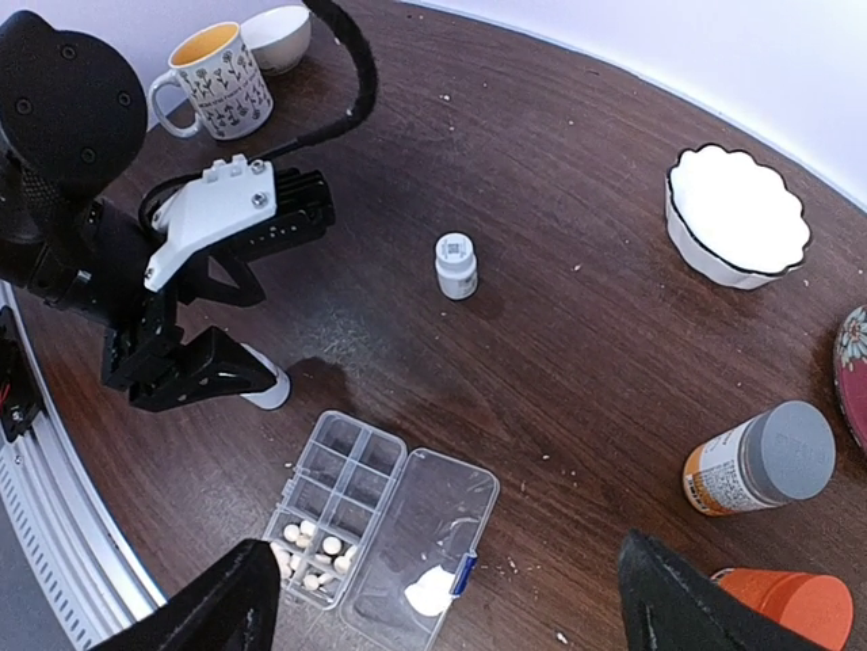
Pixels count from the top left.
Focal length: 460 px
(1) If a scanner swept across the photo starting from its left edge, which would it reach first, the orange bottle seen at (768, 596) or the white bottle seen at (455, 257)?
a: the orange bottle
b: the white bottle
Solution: b
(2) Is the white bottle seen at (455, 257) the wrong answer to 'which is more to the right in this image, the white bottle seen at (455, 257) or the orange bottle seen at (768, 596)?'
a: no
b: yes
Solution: b
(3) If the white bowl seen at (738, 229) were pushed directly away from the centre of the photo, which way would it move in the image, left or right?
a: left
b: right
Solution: b
